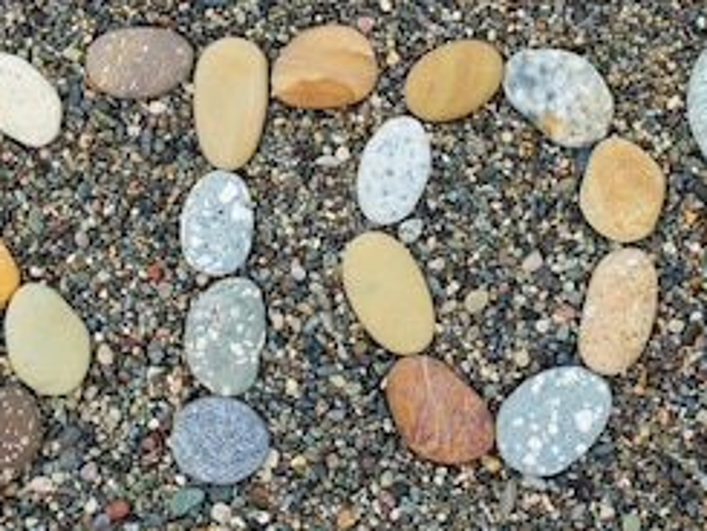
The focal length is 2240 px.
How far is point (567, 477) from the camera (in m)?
0.906
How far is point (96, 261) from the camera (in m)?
0.912
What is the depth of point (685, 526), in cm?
90.4
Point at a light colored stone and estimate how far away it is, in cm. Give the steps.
Pixel: (232, 102)
Endpoints: (226, 168), (235, 38)
Size in the image = √((235 − 226)² + (168 − 38)²) = 130 px
Actual size ≈ 5.3 cm
Distance = focal length × actual size ÷ size in the image = 2240 × 5.3 ÷ 130 = 91.3 cm
